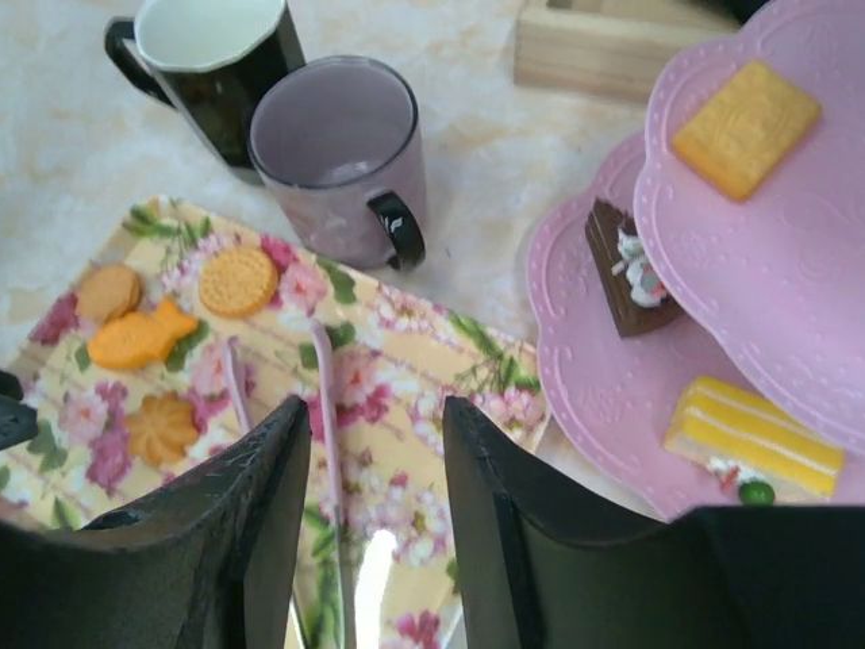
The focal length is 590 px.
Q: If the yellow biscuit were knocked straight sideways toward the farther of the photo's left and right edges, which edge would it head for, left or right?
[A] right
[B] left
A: B
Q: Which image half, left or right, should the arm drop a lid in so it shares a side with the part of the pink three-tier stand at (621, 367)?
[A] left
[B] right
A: B
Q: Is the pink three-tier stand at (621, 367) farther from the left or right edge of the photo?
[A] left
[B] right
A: A
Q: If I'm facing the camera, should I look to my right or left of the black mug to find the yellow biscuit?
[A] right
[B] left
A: B
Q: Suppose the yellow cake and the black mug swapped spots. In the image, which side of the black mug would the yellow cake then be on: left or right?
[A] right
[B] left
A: B
